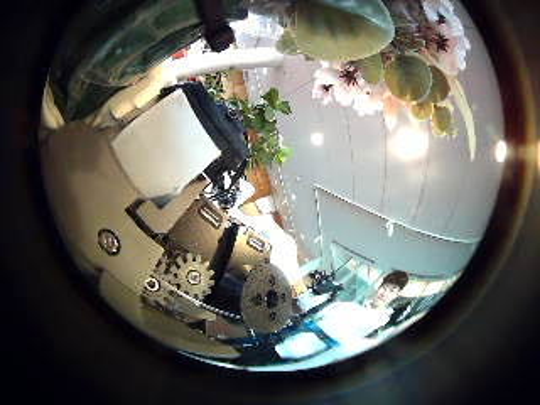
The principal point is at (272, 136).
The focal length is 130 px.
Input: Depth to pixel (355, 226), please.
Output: 1.91 m
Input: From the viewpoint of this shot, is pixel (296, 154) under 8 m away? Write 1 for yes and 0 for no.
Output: 1
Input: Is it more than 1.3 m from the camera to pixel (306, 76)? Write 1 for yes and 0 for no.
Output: 1
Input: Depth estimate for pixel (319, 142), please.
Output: 2.62 m
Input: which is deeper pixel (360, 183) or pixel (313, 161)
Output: pixel (313, 161)
